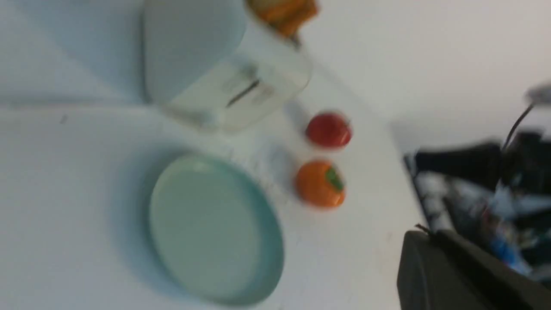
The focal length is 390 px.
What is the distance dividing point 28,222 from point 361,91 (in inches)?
36.61

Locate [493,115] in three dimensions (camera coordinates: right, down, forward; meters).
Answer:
(0.694, -0.144, 1.259)

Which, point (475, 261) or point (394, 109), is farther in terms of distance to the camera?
point (394, 109)

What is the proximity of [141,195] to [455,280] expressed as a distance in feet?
1.06

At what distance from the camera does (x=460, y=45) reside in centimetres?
97.4

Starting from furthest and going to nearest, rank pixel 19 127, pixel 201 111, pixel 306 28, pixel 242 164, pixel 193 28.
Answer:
pixel 306 28
pixel 242 164
pixel 201 111
pixel 193 28
pixel 19 127

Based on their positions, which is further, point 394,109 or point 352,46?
point 394,109

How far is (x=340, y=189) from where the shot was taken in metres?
0.57

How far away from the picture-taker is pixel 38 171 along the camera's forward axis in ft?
1.00

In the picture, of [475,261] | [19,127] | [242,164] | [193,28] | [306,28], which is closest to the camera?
[475,261]

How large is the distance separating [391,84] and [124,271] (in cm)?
92.5

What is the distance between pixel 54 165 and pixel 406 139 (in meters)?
1.20

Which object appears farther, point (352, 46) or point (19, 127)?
point (352, 46)

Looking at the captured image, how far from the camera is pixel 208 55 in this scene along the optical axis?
0.37 m

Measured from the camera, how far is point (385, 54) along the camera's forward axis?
38.16 inches

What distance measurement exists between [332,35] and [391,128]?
0.36 meters

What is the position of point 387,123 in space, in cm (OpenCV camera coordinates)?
(31.1, -10.3, 110.8)

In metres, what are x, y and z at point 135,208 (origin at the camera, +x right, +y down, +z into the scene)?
(-0.130, 0.044, 0.354)

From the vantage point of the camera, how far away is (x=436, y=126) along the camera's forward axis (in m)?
1.29

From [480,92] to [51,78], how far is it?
1.14 metres

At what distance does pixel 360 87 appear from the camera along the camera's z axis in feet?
3.50

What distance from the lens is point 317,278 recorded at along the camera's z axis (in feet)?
1.72

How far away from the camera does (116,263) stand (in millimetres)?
318
